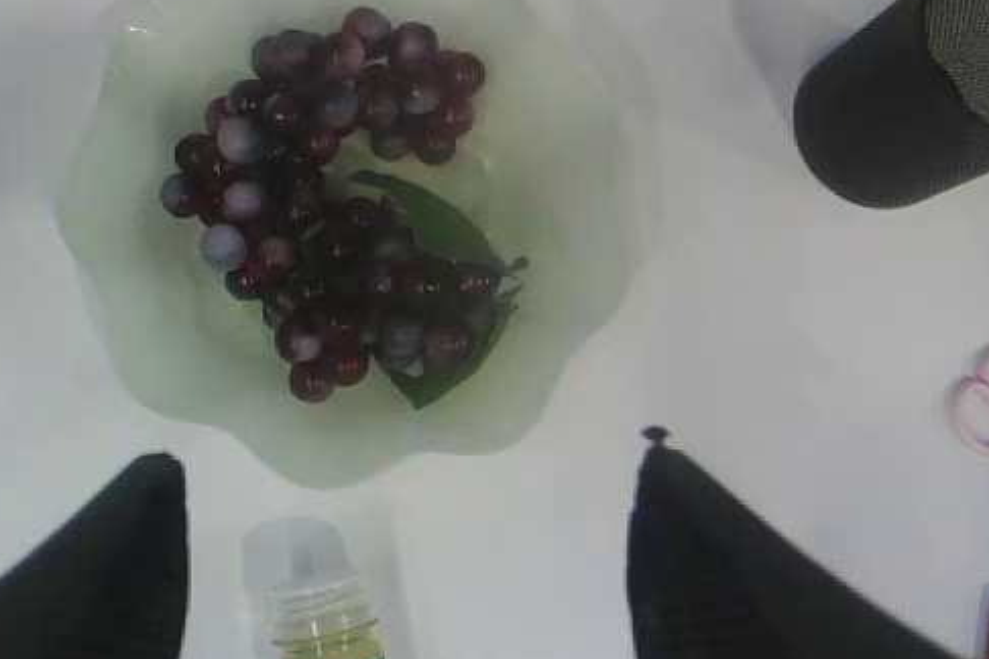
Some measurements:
Q: Guess how far the plate at column 574, row 110 is from the lens. Measure in centimeters.
A: ~40.9 centimeters
Q: Which way is the plate at column 574, row 110, left or right of the gripper jaws?
A: right
